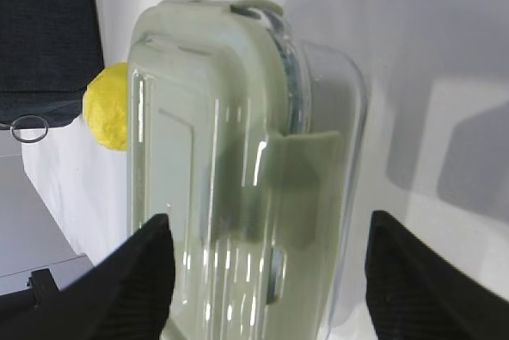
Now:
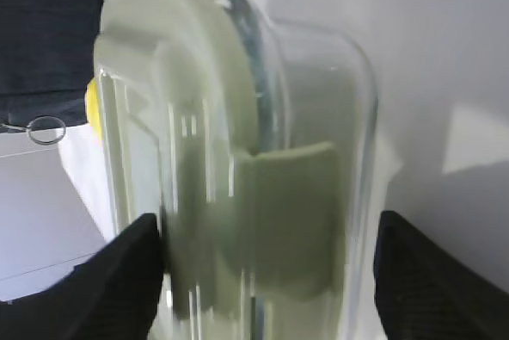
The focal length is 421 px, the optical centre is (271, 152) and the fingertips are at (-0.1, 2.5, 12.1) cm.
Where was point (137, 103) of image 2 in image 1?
[172, 99]
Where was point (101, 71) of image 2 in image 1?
[135, 72]
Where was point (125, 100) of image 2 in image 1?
[157, 97]
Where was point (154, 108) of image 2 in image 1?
[194, 102]
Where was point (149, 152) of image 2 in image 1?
[182, 140]
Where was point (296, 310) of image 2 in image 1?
[302, 259]
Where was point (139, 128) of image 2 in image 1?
[173, 120]
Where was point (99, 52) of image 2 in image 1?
[137, 56]
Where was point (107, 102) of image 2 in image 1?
[136, 99]
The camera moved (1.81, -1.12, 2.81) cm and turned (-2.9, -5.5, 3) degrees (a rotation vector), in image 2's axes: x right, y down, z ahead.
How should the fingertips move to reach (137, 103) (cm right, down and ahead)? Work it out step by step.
In image 1: (172, 99)
Lens distortion: small
Without the rotation = (172, 99) rotated by (2.9, 5.5, -3) degrees = (210, 83)
Shift in x = 210 - 137 = 73 px
Pixels from centre = 210 - 271 = -61 px
Depth = (focal length * move right - pixels from centre * move ahead) / shift = (421 * 1.81 - (-61) * 2.81) / 73 = (762.01 - (-171.41)) / 73 = 933.42 / 73 = 12.8 cm
Right of the camera = (x - centre x) * depth / focal length = (137 - 271) * 12.8 / 421 = -4.1 cm
Down from the camera = (y - centre y) * depth / focal length = (103 - 152) * 12.8 / 421 = -1.5 cm
From the fingertips = (right, down, depth) - fingertips = (-4.1, -1.5, 12.8) - (-0.1, 2.5, 12.1) = (-4.0, -4.0, 0.7) cm
Would the fingertips close on that exact spot? no
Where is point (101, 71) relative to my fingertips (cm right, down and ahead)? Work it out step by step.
In image 1: (135, 72)
Lens distortion: small
Without the rotation = (135, 72) rotated by (2.9, 5.5, -3) degrees = (173, 58)
Shift in x = 173 - 101 = 72 px
Pixels from centre = 173 - 271 = -98 px
Depth = (focal length * move right - pixels from centre * move ahead) / shift = (421 * 1.81 - (-98) * 2.81) / 72 = (762.01 - (-275.38)) / 72 = 1037.39 / 72 = 14.4 cm
Right of the camera = (x - centre x) * depth / focal length = (101 - 271) * 14.4 / 421 = -5.8 cm
Down from the camera = (y - centre y) * depth / focal length = (71 - 152) * 14.4 / 421 = -2.8 cm
From the fingertips = (right, down, depth) - fingertips = (-5.8, -2.8, 14.4) - (-0.1, 2.5, 12.1) = (-5.7, -5.3, 2.3) cm
Would the fingertips close on that exact spot? no
